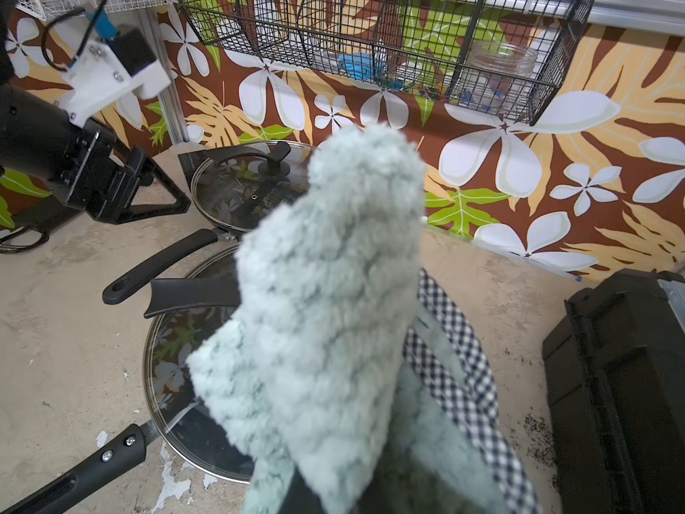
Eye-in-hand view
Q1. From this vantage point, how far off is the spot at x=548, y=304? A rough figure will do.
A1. 0.54 meters or so.

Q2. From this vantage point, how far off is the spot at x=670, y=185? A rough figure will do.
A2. 0.48 meters or so.

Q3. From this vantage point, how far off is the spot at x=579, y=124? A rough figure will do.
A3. 0.48 meters or so.

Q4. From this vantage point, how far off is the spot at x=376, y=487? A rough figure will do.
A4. 0.06 meters or so.

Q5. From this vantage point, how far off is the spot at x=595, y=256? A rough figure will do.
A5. 0.60 meters or so.

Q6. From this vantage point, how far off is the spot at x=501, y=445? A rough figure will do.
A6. 0.07 meters or so.

